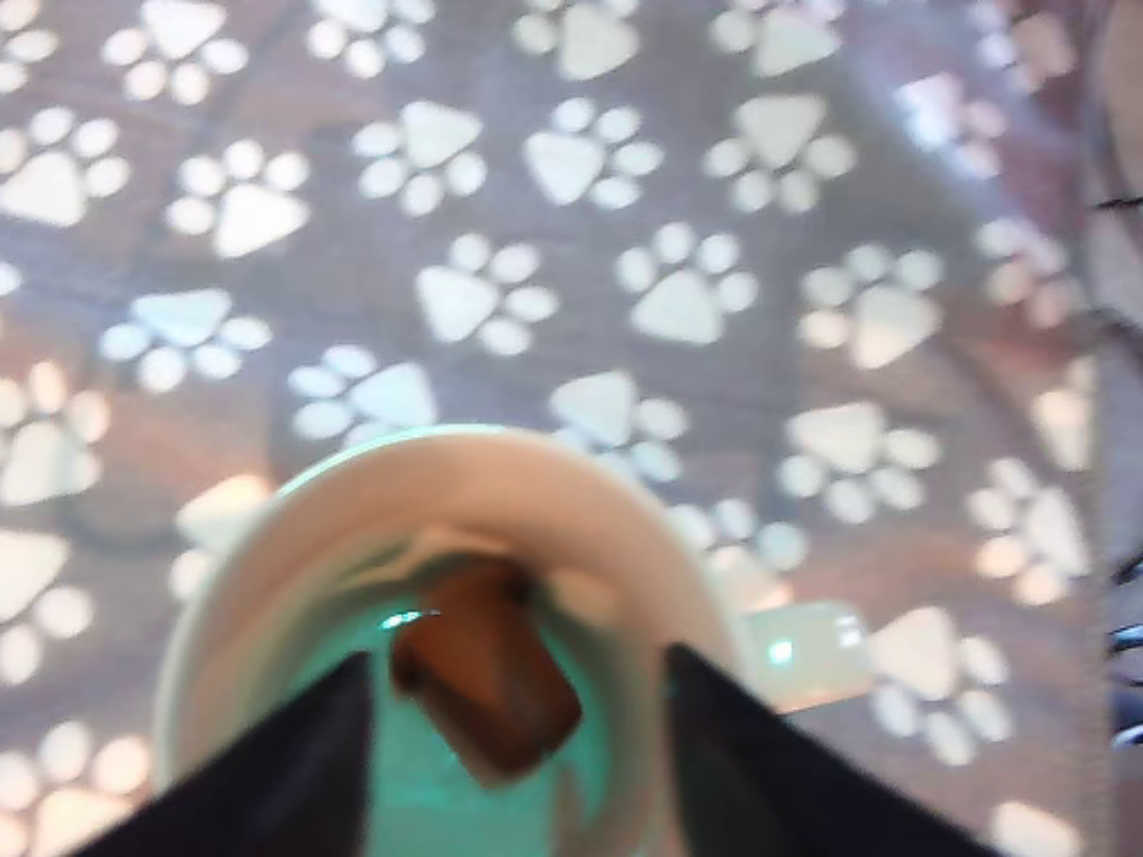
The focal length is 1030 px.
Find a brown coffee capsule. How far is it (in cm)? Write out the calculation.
Position in the image: (486, 663)
Edges: (423, 590), (564, 740)
Size in pixels = √((564 - 423)² + (740 - 590)²) = 206 px
Real size ≈ 4.0 cm
Distance from the camera = focal length · real size / size in pixels = 1030 · 4.0 / 206 = 20.0 cm
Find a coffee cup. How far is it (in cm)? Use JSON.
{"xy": [264, 581], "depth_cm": 15.9}
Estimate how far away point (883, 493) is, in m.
0.237
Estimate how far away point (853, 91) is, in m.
0.272
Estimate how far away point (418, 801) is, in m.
0.206
